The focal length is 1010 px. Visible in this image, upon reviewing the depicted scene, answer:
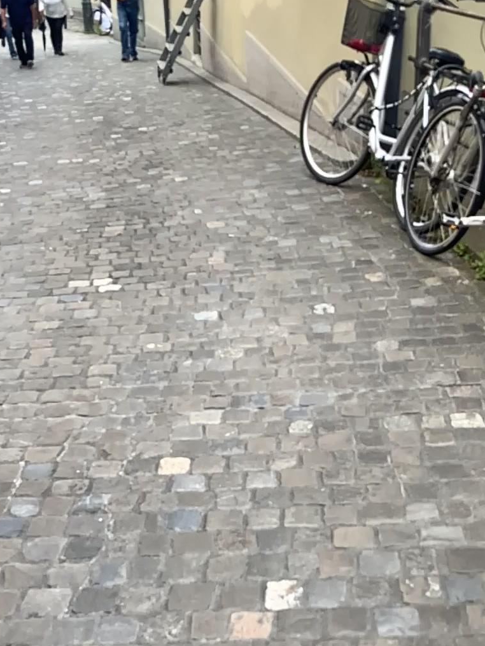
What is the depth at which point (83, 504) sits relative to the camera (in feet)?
8.84

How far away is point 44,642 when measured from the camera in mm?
2156

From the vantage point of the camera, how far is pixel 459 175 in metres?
4.38

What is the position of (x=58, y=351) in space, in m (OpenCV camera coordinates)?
(-0.67, 0.11, 3.75)

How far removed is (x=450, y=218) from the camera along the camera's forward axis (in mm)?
4389

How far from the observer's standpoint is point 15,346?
12.6 ft

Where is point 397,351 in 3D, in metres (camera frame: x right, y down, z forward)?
(0.55, 0.10, 3.54)

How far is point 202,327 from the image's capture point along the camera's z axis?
388 centimetres

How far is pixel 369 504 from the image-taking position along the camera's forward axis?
8.57 ft

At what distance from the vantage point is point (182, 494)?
8.89 feet

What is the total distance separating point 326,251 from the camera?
184 inches
